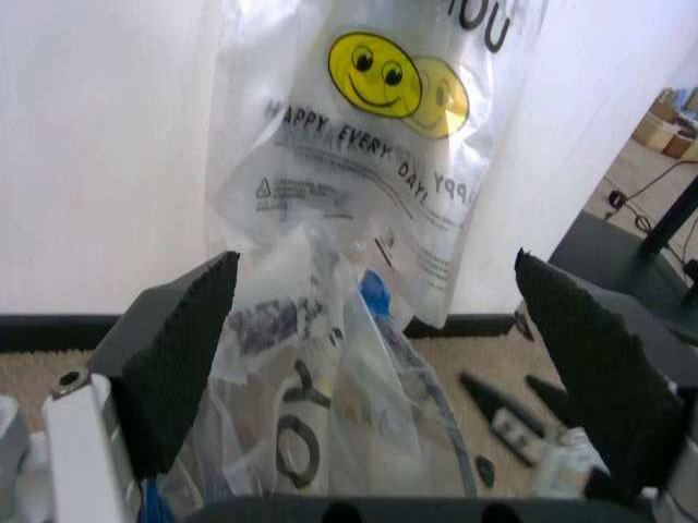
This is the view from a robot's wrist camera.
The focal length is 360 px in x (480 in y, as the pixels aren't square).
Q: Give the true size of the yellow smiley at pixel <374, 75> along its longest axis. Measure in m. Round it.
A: ~0.10 metres
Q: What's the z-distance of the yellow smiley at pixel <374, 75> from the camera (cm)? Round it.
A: ~38 centimetres
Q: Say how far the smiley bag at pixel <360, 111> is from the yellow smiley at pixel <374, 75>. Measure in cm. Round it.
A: ~3 centimetres
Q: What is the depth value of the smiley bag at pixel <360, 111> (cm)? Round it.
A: ~40 centimetres
